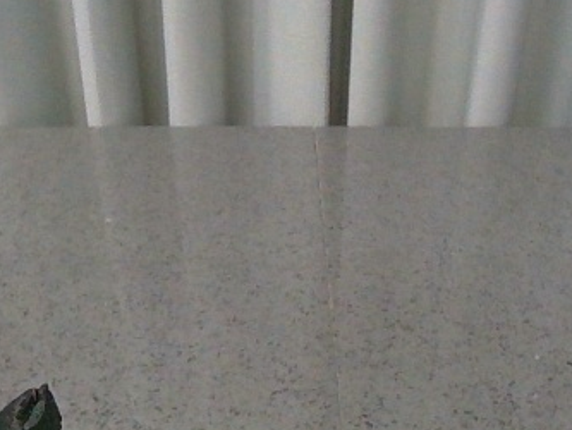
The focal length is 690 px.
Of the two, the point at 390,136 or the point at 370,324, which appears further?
the point at 390,136

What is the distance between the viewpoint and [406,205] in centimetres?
52.3

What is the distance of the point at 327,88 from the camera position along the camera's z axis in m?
0.69

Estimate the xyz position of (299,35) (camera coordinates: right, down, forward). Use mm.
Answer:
(13, -171, 665)

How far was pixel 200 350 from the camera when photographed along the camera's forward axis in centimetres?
36.3

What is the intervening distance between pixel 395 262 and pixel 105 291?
18.6 centimetres

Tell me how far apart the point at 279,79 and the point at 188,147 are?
5.06 inches

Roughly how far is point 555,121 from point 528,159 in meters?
0.14

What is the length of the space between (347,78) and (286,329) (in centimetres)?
38.2

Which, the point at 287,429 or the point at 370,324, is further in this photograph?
the point at 370,324

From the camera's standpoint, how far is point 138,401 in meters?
0.33

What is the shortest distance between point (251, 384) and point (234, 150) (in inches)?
12.34

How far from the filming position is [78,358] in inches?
13.97

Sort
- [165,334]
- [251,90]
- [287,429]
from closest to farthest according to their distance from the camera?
1. [287,429]
2. [165,334]
3. [251,90]

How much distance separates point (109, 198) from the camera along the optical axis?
52.9 cm

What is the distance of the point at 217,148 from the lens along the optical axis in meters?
0.62

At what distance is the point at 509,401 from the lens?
333 mm

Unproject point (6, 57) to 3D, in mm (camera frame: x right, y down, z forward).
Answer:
(-278, -156, 675)

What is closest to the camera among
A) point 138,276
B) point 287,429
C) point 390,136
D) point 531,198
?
point 287,429

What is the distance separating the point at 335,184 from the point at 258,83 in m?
0.19

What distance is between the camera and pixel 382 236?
0.48 metres

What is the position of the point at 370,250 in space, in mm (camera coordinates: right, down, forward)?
(56, 24, 464)

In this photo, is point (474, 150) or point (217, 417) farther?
point (474, 150)
